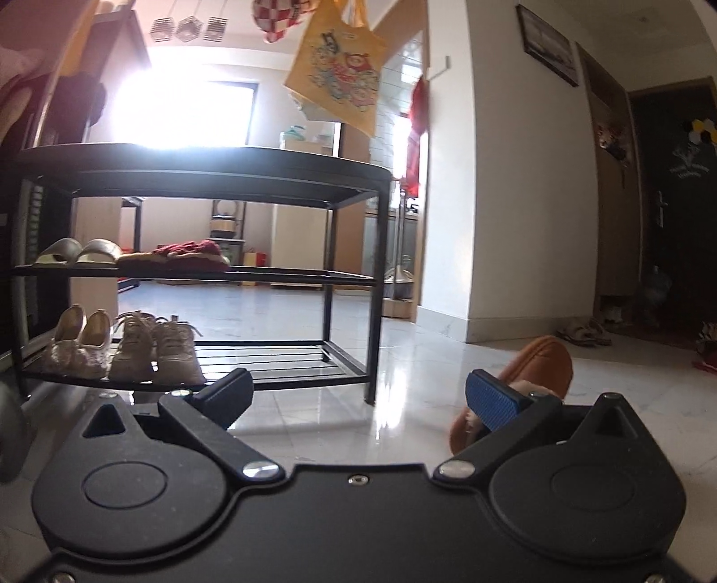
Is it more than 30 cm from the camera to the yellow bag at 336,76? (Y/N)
Y.

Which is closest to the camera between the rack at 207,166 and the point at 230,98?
That's the rack at 207,166.

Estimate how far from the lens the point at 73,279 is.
Depth: 66.4 cm.

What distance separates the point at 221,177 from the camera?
Approximately 56.2 cm.

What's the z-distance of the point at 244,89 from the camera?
292.2 cm.

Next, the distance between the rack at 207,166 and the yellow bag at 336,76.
Looks like 50.0 cm.

